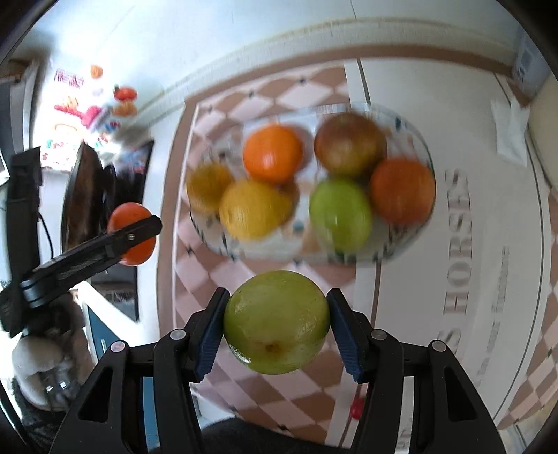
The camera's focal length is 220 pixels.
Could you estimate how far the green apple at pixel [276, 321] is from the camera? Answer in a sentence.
The z-distance from the camera to the green apple at pixel [276, 321] is 8.7 cm.
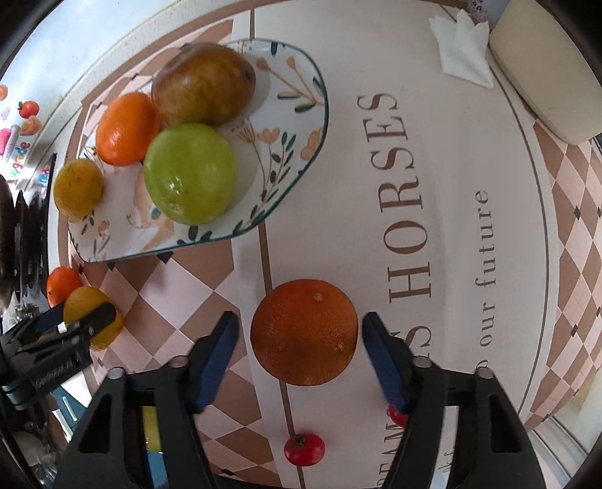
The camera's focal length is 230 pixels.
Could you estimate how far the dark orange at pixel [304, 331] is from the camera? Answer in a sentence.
The z-distance from the camera to the dark orange at pixel [304, 331] is 9.2 cm.
